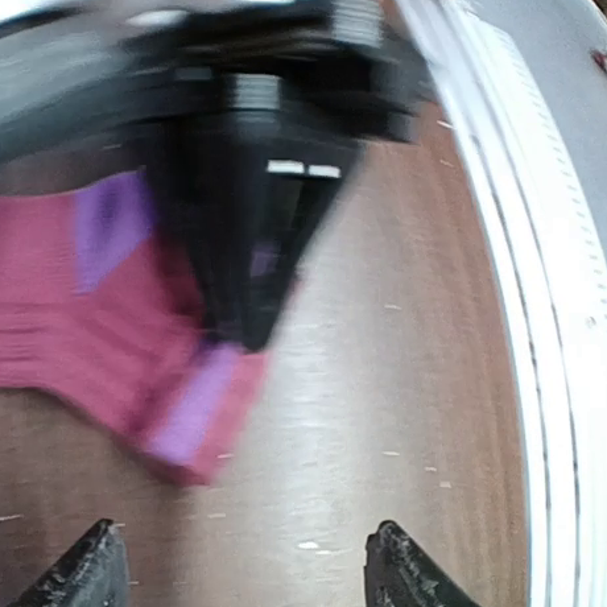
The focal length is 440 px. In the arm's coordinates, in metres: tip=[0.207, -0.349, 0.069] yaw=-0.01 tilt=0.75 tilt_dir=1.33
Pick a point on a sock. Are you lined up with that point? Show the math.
Sock: pixel (60, 294)
Going straight down, the gripper lands at: (211, 511)
Error right in the picture ≈ -0.059 m
Error up in the picture ≈ 0.075 m
Picture right, in the arm's axes = (cos(yaw), sin(yaw)) = (cos(-0.01), sin(-0.01)) = (1.000, -0.010)
Picture up, in the arm's axes = (-sin(yaw), cos(yaw)) = (0.010, 1.000)
Move = error right × picture right + error up × picture up = -0.059 × (1.000, -0.010) + 0.075 × (0.010, 1.000) = (-0.058, 0.076) m
Target = tip + move = (0.207, -0.349) + (-0.058, 0.076) = (0.149, -0.273) m
Distance to move = √((-0.058)² + 0.076²) = 0.096 m
Lined up (within 0.02 m)? 0.096 ≥ 0.02, so no
